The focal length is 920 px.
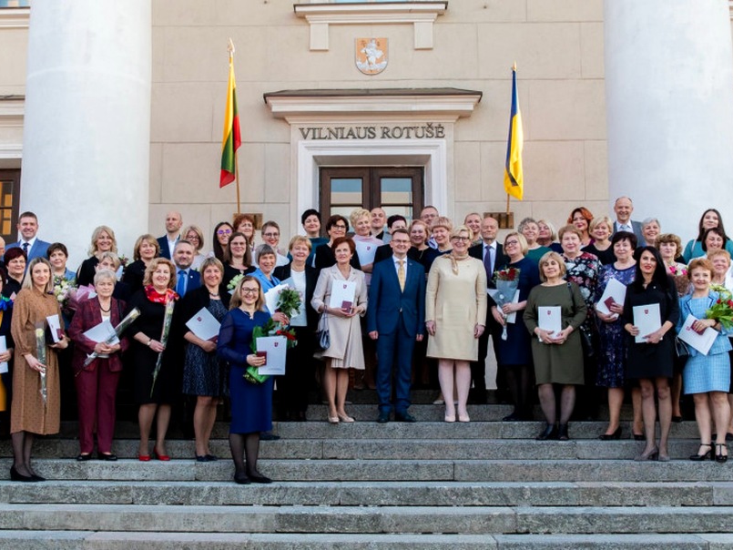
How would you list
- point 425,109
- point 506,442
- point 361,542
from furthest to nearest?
point 425,109, point 506,442, point 361,542

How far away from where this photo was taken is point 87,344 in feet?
24.9

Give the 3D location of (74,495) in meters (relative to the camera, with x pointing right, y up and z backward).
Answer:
(-2.20, -1.66, -6.89)

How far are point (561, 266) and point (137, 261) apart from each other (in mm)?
3873

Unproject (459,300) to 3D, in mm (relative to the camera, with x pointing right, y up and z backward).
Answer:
(852, -238, -8415)

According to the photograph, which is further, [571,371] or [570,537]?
[571,371]

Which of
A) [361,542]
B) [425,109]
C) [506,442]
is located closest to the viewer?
[361,542]

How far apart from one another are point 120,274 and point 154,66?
4.95 metres

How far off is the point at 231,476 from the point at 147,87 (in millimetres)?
4747

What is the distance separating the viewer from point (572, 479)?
7.09 meters

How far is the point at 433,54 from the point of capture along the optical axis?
12.6 m

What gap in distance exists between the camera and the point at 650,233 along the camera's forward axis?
8658mm

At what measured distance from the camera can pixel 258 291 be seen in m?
7.55

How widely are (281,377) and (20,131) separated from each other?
6533mm

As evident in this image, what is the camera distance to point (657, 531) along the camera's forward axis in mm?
6430

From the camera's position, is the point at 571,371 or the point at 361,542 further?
the point at 571,371

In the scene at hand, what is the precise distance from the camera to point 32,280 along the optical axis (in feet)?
25.1

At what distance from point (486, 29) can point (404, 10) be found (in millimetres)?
1163

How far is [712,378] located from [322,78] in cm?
710

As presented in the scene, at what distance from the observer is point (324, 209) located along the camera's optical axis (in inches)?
500

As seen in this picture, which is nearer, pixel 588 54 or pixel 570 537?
pixel 570 537

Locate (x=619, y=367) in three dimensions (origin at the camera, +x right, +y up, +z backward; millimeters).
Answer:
(2156, -787, -7825)

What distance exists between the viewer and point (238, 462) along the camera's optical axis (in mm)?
7077
